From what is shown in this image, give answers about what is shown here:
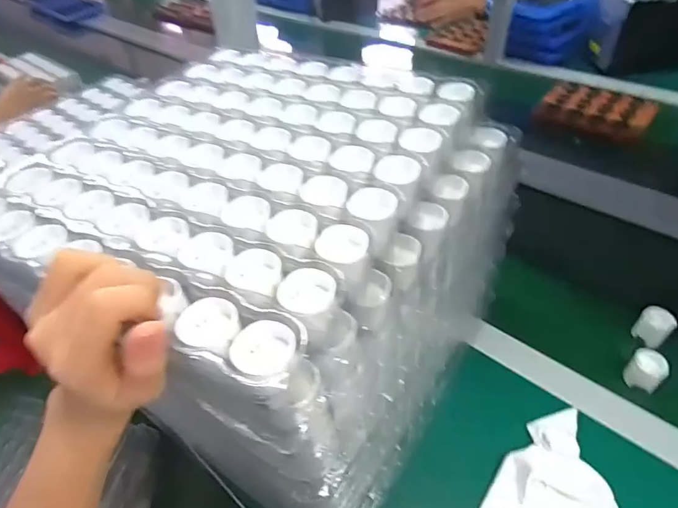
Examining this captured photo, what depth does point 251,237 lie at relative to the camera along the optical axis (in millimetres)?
276

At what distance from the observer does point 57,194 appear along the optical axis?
0.326 m

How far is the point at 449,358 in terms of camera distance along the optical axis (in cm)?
49.9

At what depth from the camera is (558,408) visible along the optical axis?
475 mm

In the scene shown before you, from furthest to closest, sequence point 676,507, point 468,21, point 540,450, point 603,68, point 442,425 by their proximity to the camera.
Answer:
point 468,21, point 603,68, point 442,425, point 540,450, point 676,507

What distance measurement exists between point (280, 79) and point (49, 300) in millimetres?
298

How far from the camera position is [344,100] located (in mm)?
393

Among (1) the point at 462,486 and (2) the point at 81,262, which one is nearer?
(2) the point at 81,262

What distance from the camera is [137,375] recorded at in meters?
0.207

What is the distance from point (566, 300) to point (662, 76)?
677 mm

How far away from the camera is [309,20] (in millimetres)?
1371

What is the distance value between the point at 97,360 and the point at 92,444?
0.313 ft

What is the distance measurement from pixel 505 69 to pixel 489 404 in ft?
2.788

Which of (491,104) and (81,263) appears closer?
(81,263)

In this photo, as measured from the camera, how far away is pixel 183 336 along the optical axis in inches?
9.00

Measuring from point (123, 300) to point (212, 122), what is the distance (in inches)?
8.65

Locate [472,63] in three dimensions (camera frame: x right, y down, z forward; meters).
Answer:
(0.319, -0.460, 1.106)

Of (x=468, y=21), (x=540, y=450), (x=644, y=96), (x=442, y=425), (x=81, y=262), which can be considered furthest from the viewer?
(x=468, y=21)

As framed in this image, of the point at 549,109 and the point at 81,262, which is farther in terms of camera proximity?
the point at 549,109

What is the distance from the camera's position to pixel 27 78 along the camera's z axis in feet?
3.382

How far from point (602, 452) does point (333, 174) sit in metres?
0.362

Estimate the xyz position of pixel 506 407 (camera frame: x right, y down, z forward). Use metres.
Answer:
(0.174, 0.161, 0.478)

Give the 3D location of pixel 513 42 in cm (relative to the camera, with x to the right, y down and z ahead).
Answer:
(39.7, -48.6, 105.8)
